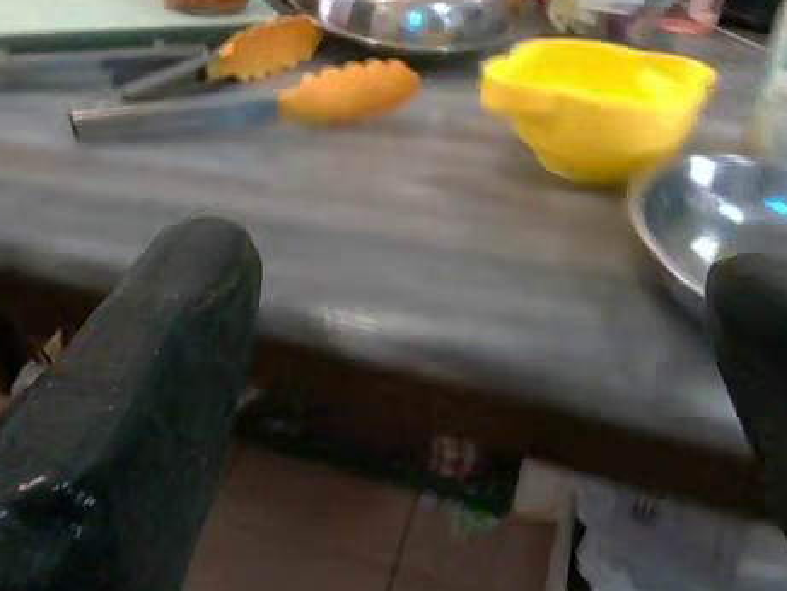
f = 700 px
distance from camera to the yellow bowl? [m] Answer in JSON. Answer: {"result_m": 0.330}
What would you say the width of the yellow bowl is? [m] Answer in JSON. Answer: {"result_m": 0.107}
